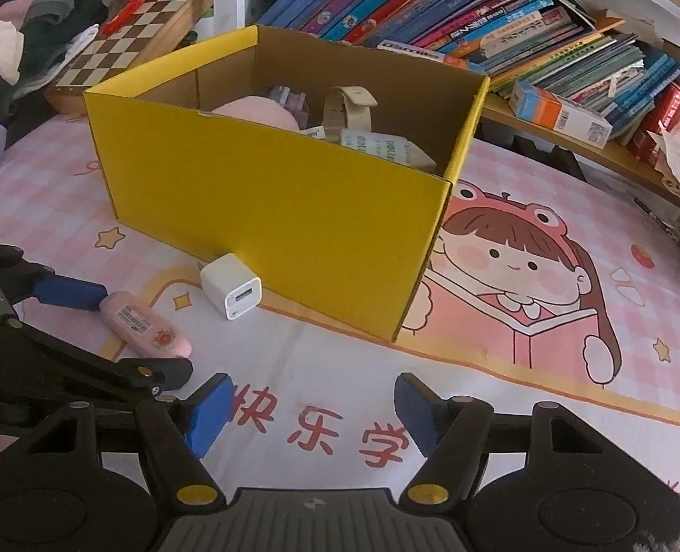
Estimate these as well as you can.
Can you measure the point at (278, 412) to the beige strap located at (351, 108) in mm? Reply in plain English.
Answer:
Straight line: 236 mm.
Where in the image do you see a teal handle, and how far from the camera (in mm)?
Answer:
I can't find the teal handle in this picture.
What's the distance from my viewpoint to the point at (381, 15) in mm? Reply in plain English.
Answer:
Maybe 458 mm.
